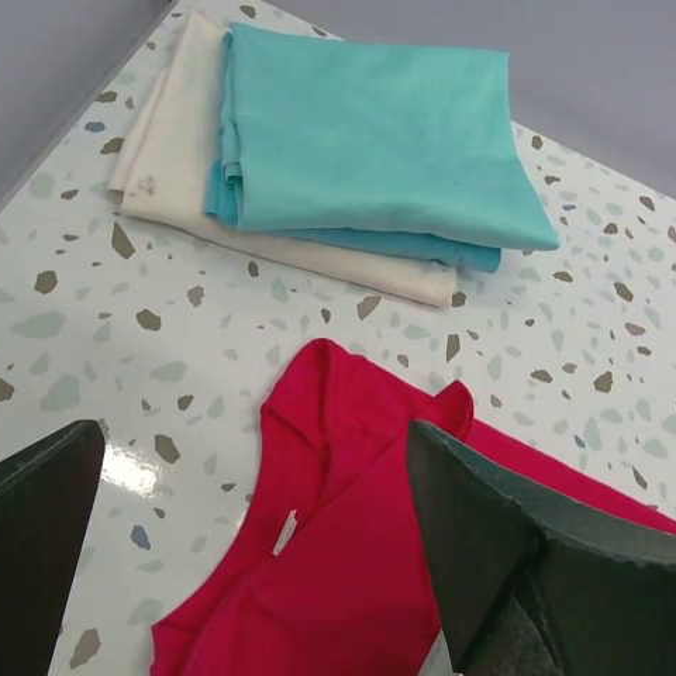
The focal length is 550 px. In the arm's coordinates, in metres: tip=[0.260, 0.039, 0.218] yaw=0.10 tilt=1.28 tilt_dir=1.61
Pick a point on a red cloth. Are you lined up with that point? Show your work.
Red cloth: at (344, 604)
Going straight down, the gripper lands at: (199, 524)
Offset right in the picture: about 0.088 m
Offset up in the picture: about -0.045 m
Picture right, in the arm's axes = (cos(yaw), sin(yaw)) = (cos(0.10), sin(0.10)) = (0.995, 0.100)
Picture up, in the arm's axes = (-sin(yaw), cos(yaw)) = (-0.100, 0.995)
Move = offset right * picture right + offset up * picture up = 0.088 * (0.995, 0.100) + (-0.045) * (-0.100, 0.995) = (0.092, -0.036) m
Goal = tip + move = (0.260, 0.039) + (0.092, -0.036) = (0.352, 0.003) m
Length of the move = sqrt(0.092^2 + (-0.036)^2) = 0.099 m
Lined up (within 0.02 m)? 0.099 >= 0.02, so no
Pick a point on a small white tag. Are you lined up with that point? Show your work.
Small white tag: at (290, 524)
Going straight down, the gripper lands at: (199, 524)
Offset right in the picture: about 0.055 m
Offset up in the picture: about 0.000 m
Picture right, in the arm's axes = (cos(yaw), sin(yaw)) = (cos(0.10), sin(0.10)) = (0.995, 0.100)
Picture up, in the arm's axes = (-sin(yaw), cos(yaw)) = (-0.100, 0.995)
Move = offset right * picture right + offset up * picture up = 0.055 * (0.995, 0.100) + 0.000 * (-0.100, 0.995) = (0.055, 0.006) m
Goal = tip + move = (0.260, 0.039) + (0.055, 0.006) = (0.315, 0.045) m
Length of the move = sqrt(0.055^2 + 0.006^2) = 0.055 m
Lined up (within 0.02 m)? 0.055 >= 0.02, so no
